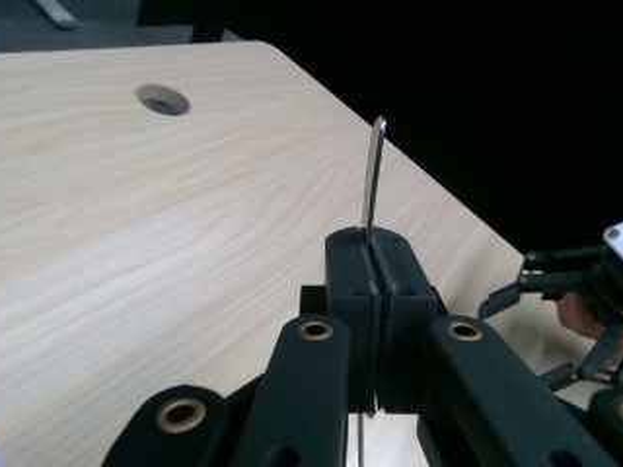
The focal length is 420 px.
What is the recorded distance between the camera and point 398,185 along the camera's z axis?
49.7 centimetres

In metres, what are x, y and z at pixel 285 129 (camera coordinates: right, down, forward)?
(-0.029, -0.115, 0.469)

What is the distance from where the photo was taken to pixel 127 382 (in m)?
0.23

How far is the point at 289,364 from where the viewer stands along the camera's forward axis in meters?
0.06

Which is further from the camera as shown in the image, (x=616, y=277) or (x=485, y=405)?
(x=616, y=277)

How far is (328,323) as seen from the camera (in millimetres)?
73

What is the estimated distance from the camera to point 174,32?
74.35 inches

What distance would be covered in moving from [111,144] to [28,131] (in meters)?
0.06

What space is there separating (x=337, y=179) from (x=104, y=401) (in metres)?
0.30

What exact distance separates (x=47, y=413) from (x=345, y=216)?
0.28 m

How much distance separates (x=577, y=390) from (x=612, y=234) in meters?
0.19

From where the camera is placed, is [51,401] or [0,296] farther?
[0,296]

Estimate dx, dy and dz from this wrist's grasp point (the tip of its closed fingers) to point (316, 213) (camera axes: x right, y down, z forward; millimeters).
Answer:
(-8, -27, 283)

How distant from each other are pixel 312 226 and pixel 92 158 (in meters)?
0.18

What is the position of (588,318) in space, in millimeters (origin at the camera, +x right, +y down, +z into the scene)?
(238, 73, 352)

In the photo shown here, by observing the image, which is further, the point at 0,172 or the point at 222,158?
the point at 222,158

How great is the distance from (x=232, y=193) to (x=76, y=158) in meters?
0.12

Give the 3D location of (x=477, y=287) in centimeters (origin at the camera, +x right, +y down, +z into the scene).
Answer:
(17.3, 5.5, 43.2)

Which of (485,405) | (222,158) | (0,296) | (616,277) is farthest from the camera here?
(222,158)

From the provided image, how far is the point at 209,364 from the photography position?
257mm

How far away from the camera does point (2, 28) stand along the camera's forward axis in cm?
142.6

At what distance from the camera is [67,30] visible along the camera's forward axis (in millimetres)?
1566

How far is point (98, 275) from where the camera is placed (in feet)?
0.87

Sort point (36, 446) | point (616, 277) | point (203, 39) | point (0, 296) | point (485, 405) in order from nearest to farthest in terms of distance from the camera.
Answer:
1. point (485, 405)
2. point (36, 446)
3. point (0, 296)
4. point (616, 277)
5. point (203, 39)

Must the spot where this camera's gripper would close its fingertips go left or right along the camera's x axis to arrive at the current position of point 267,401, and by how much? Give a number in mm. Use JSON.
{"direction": "left", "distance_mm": 19}

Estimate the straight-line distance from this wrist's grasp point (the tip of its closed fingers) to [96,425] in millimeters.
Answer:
179

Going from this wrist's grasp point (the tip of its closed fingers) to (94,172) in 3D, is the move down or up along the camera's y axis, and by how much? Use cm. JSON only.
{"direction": "up", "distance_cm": 5.3}
